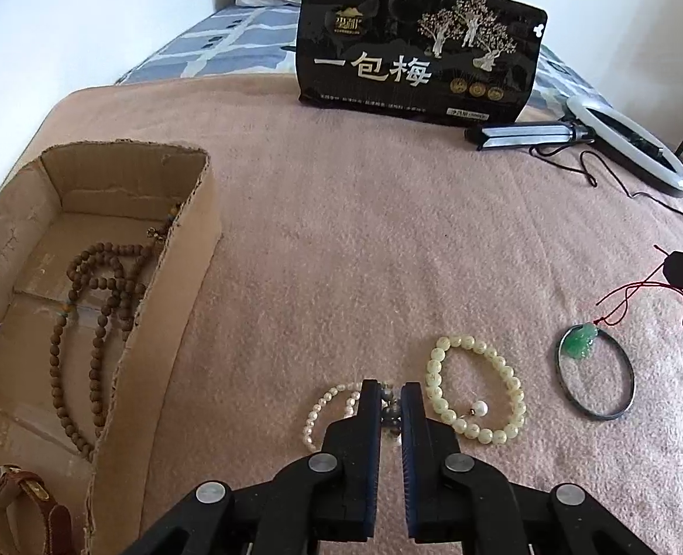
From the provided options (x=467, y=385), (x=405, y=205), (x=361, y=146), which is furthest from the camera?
(x=361, y=146)

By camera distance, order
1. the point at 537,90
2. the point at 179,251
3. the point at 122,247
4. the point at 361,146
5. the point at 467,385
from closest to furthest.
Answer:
the point at 179,251
the point at 467,385
the point at 122,247
the point at 361,146
the point at 537,90

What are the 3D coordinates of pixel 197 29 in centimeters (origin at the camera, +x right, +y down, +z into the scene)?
(-34.8, -56.5, 63.5)

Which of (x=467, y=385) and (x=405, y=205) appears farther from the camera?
(x=405, y=205)

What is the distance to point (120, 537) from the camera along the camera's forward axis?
0.314 ft

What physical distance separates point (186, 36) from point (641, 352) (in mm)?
910

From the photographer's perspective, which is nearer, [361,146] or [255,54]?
[361,146]

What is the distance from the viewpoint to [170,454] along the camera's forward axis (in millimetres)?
148

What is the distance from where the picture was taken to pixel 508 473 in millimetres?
148

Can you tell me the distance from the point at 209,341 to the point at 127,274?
0.070 meters

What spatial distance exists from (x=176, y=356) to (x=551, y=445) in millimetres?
211

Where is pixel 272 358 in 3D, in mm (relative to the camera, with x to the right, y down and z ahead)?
(-37, 42, 183)

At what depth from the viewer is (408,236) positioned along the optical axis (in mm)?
243

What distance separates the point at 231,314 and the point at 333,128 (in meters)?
0.211

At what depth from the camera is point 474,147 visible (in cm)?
32.7

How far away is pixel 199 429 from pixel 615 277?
1.044 feet

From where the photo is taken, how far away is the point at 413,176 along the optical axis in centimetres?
28.5

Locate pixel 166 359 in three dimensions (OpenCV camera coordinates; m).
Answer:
(-0.088, 0.039, 0.162)

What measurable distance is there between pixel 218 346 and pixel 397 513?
0.124 m

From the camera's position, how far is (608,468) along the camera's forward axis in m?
0.145

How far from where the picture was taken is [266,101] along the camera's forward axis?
35.0 cm

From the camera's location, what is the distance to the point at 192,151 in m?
0.187

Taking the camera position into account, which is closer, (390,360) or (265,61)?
(390,360)
